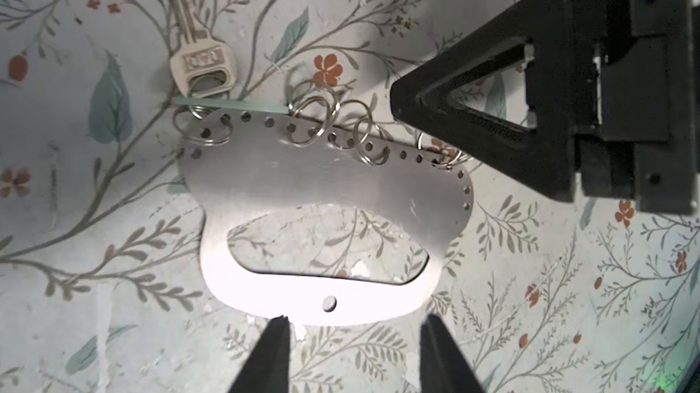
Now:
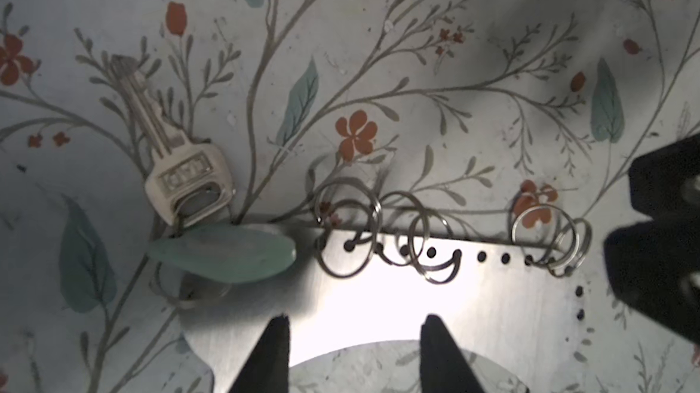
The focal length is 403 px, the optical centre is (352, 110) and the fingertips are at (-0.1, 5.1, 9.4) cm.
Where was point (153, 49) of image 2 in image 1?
out of view
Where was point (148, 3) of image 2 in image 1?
out of view
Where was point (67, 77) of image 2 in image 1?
out of view
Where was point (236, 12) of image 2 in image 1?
out of view
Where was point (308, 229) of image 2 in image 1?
[284, 118]
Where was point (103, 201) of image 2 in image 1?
[135, 64]
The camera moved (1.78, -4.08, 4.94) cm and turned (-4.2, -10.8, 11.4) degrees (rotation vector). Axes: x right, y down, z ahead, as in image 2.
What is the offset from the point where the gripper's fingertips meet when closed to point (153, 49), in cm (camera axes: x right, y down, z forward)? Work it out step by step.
In image 1: out of view, so can't triangulate
Depth by eye ≈ 12.7 cm
Right of the camera = (x - centre x) * depth / focal length = (153 - 352) * 12.7 / 403 = -6.3 cm
Down from the camera = (y - centre y) * depth / focal length = (49 - 110) * 12.7 / 403 = -1.9 cm
From the fingertips = (right, down, depth) - fingertips = (-6.3, -1.9, 12.7) - (-0.1, 5.1, 9.4) = (-6.2, -7.0, 3.3) cm
Would closing now pinch that exact spot? no
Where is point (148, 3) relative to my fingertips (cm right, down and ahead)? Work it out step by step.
In image 1: out of view, so can't triangulate
Depth by eye ≈ 12.7 cm
Right of the camera ≈ -6.4 cm
Down from the camera ≈ -3.2 cm
From the fingertips = (right, down, depth) - fingertips = (-6.4, -3.2, 12.7) - (-0.1, 5.1, 9.4) = (-6.3, -8.3, 3.3) cm
Would closing now pinch that exact spot? no
